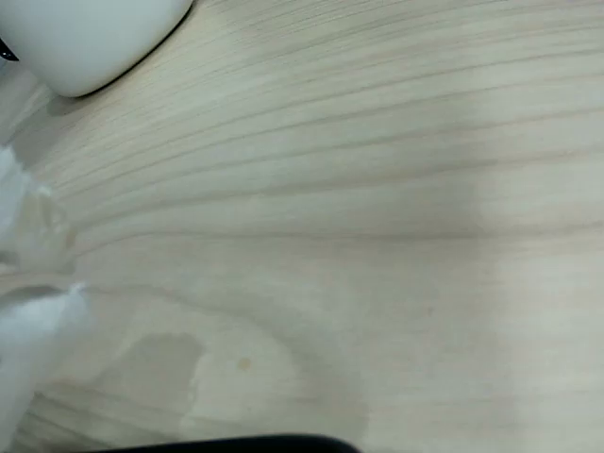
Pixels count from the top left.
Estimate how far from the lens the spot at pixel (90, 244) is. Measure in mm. Looks like 126 millimeters.
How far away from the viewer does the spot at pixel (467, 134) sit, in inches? About 3.6 inches from the camera.
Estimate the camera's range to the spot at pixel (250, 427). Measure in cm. 7.5 centimeters or so.
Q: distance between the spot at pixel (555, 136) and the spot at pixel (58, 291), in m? I'd say 0.112 meters.
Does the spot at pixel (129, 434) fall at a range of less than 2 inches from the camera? No.
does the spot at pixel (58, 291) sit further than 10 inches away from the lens No.
